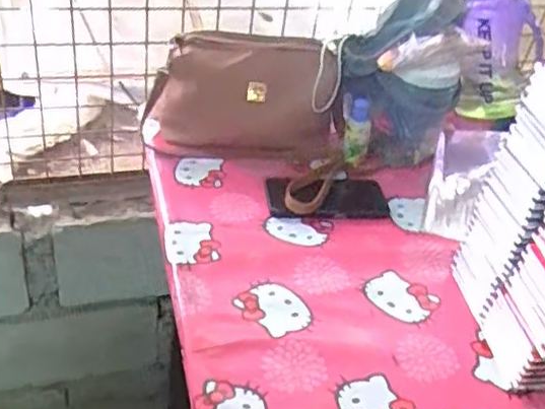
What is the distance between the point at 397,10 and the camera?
39.72 inches

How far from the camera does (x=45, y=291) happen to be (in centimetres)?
113.4

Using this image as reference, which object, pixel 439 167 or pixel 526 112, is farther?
pixel 439 167

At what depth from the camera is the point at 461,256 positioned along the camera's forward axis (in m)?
0.810

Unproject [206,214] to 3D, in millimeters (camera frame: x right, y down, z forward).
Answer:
(-84, 13, 822)

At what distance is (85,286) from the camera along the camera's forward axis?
1147mm

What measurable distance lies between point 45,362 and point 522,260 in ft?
3.097

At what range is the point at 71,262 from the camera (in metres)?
1.120

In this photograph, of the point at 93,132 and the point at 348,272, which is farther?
the point at 93,132

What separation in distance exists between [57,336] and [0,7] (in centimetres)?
61.8

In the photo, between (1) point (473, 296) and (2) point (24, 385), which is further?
(2) point (24, 385)

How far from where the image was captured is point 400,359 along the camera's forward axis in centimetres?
70.5

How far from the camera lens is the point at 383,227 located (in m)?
0.872

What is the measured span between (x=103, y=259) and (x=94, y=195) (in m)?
0.117

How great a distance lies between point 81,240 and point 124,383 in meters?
0.423

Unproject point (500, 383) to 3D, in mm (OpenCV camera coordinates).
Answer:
(241, 189, 694)

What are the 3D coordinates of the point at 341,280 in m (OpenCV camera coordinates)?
(0.083, 0.092, 0.782)

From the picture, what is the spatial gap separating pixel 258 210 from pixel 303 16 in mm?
405

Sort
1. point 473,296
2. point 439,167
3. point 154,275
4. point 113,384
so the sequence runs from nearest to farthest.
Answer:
point 473,296
point 439,167
point 154,275
point 113,384

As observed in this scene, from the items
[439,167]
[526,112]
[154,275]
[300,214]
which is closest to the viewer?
[526,112]

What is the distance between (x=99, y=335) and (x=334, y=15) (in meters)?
0.734

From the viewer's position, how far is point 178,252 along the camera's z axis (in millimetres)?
775

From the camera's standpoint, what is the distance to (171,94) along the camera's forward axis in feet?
2.974
